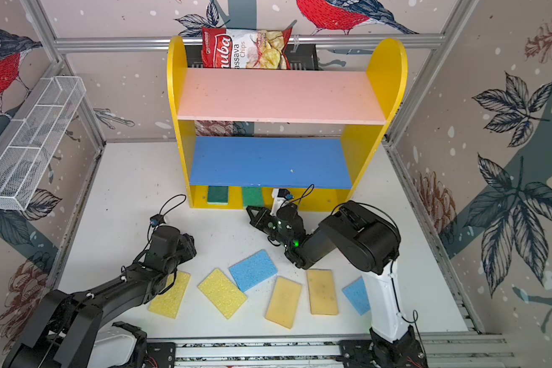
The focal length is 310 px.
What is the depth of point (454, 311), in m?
0.822
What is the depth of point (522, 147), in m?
0.704
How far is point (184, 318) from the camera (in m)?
0.816
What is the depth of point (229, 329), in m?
0.802
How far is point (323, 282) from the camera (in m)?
0.863
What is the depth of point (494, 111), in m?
0.773
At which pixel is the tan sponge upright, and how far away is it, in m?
(321, 295), 0.837 m
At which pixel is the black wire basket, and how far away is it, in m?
(299, 56), 0.928 m
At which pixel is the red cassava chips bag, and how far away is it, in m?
(223, 48), 0.874 m
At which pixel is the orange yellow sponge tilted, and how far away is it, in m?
(282, 309), 0.816 m
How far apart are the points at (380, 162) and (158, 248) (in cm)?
90.8
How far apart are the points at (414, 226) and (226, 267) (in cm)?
62.8
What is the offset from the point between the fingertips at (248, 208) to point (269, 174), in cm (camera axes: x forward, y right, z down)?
-5.6, 6.3, -11.4
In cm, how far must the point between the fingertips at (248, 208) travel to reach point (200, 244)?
19.0
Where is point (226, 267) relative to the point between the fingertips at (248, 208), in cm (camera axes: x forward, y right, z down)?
-10.0, -7.0, 15.8
